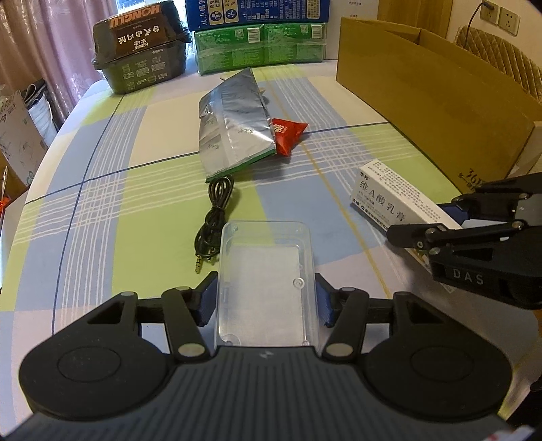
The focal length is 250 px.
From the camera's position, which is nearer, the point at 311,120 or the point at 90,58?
the point at 311,120

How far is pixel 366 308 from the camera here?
0.084m

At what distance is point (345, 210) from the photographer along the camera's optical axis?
0.227m

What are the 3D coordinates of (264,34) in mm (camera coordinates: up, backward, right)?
(349, -394, -5)

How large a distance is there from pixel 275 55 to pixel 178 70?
0.655 ft

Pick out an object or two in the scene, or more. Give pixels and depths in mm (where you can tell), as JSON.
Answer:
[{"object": "clear plastic case", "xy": [265, 282]}, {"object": "small red packet", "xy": [288, 135], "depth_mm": 275}, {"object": "blue carton", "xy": [257, 13], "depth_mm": 361}, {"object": "silver foil pouch", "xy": [233, 126], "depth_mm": 247}, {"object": "big cardboard box", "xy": [433, 101], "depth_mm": 227}, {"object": "checked tablecloth", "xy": [101, 210], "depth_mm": 236}]

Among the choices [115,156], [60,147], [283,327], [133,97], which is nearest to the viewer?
[283,327]

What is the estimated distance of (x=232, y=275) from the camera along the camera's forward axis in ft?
0.469

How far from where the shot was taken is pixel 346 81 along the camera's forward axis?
0.378 metres

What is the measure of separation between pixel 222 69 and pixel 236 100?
23.8 centimetres

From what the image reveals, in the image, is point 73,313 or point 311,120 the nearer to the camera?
point 73,313

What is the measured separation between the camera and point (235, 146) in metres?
0.243

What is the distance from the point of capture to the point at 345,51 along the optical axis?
340mm

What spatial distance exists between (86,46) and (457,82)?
5.249 ft

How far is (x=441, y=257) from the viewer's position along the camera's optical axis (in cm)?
11.5

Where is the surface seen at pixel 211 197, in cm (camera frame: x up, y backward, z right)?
(1.8, -23.0, -5.1)

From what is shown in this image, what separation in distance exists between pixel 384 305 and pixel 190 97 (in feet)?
1.343

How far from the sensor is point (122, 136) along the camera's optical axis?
1.049 feet
